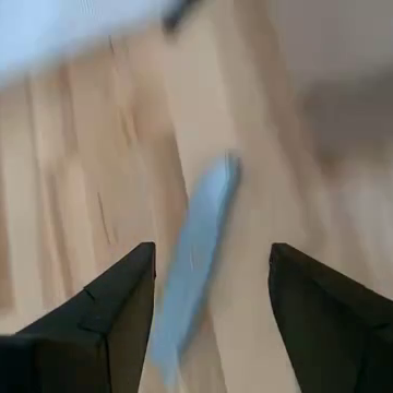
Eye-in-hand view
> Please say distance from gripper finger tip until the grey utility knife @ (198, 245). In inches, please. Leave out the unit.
5.9
